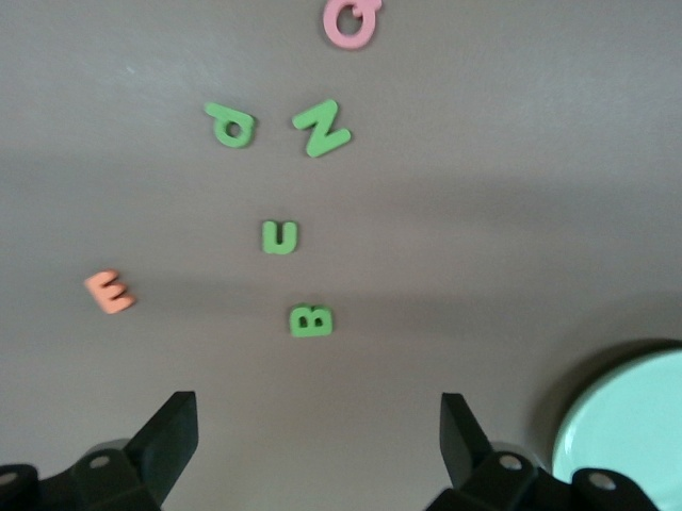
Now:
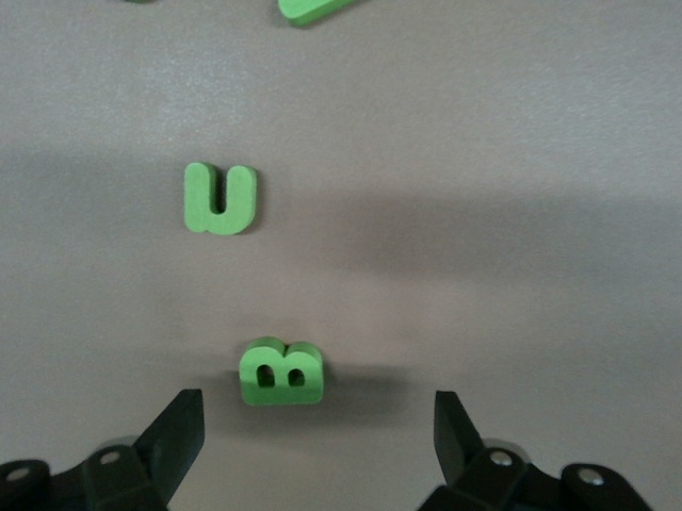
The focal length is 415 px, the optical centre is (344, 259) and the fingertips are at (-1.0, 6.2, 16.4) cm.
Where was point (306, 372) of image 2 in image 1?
[323, 319]
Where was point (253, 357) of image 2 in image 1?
[296, 313]
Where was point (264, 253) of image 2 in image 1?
[302, 262]
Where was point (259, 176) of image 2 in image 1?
[299, 226]
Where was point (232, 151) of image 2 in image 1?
[285, 214]
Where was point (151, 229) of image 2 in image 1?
[245, 252]
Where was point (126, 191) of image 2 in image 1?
[231, 233]
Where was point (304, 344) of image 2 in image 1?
[322, 305]
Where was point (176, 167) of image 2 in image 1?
[257, 221]
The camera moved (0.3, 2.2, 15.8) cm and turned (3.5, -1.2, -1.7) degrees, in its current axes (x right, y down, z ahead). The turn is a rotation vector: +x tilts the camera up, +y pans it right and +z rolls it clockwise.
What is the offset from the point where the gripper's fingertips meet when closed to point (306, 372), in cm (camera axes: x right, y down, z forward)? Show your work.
Match in image 1: (323, 319)
Lens distortion: small
Without the rotation = (323, 319) rotated by (-3.5, 1.2, 1.7) degrees = (329, 345)
Disparity in y = 345 - 372 = -27 px
Pixels from centre = 345 - 259 = 86 px
Depth = (focal length * move down - pixels from centre * move ahead) / disparity = (415 * 2.2 - 86 * 15.8) / (-27) = (913 - 1358.8) / (-27) = -445.8 / (-27) = 16.5 cm
Right of the camera = (x - centre x) * depth / focal length = (306 - 344) * 16.5 / 415 = -1.5 cm
Down from the camera = (y - centre y) * depth / focal length = (372 - 259) * 16.5 / 415 = 4.5 cm
Offset = (right, down, depth) - fingertips = (-1.5, 4.5, 16.5) - (-1.0, 6.2, 16.4) = (-0.5, -1.7, 0.1) cm
Is that point where the fingertips would close? maybe
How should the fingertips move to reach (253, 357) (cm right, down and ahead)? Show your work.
Match in image 1: (296, 313)
Lens distortion: small
Without the rotation = (296, 313) rotated by (-3.5, 1.2, 1.7) degrees = (302, 338)
Disparity in x = 302 - 253 = 49 px
Pixels from centre = 302 - 344 = -42 px
Depth = (focal length * move right - pixels from centre * move ahead) / disparity = (415 * 0.3 - (-42) * 15.8) / 49 = (124.5 - (-663.6)) / 49 = 788.1 / 49 = 16.1 cm
Right of the camera = (x - centre x) * depth / focal length = (253 - 344) * 16.1 / 415 = -3.5 cm
Down from the camera = (y - centre y) * depth / focal length = (357 - 259) * 16.1 / 415 = 3.8 cm
Offset = (right, down, depth) - fingertips = (-3.5, 3.8, 16.1) - (-1.0, 6.2, 16.4) = (-2.5, -2.4, -0.3) cm
Is that point where the fingertips would close? no
